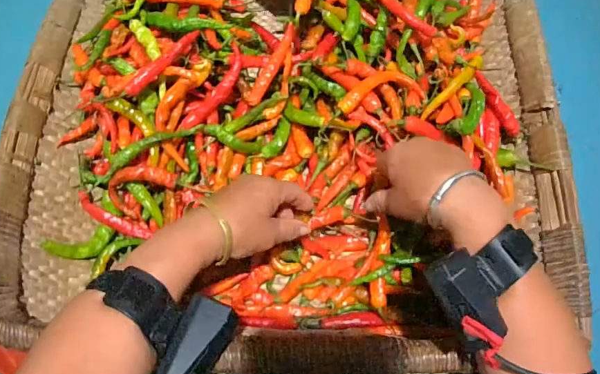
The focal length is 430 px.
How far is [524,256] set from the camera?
268 millimetres

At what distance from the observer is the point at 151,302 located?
27.1cm

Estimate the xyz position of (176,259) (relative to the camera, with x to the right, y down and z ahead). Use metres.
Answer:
(-0.090, 0.053, 0.299)

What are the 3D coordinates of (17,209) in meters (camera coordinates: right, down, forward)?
(-0.262, 0.020, 0.331)

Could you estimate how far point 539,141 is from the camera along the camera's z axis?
0.396m

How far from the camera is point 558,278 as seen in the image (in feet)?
1.138

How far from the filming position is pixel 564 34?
3.459 ft

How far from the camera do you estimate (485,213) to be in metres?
0.285

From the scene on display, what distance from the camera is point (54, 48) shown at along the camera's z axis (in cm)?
40.0

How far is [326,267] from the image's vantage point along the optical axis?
431mm

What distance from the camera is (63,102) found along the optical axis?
0.419 metres

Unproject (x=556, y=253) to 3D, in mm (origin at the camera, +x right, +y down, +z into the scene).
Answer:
(249, 65, 357)
